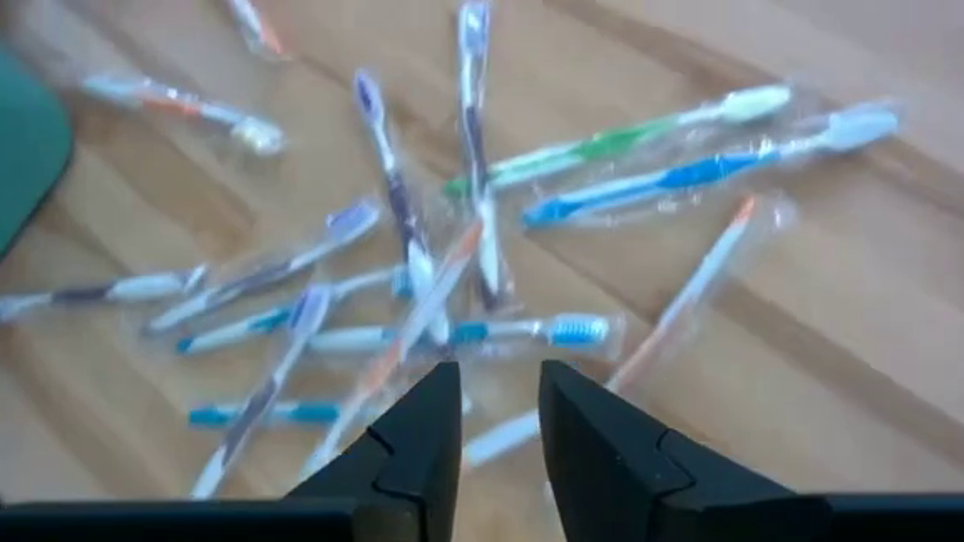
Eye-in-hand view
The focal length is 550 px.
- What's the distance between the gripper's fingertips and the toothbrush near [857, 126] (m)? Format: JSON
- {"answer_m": 0.256}
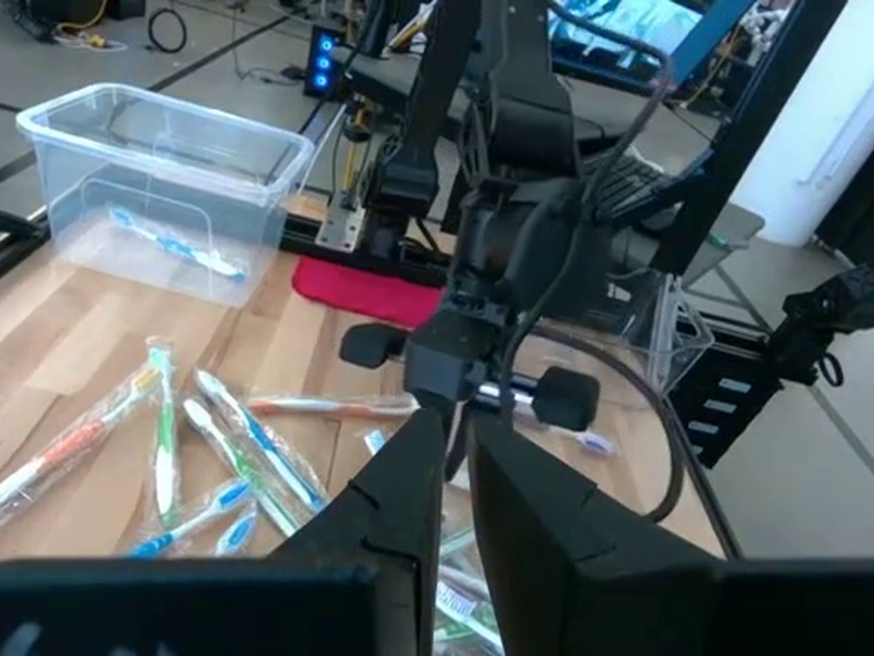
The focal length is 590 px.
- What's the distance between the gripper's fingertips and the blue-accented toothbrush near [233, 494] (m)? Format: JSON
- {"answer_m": 0.364}
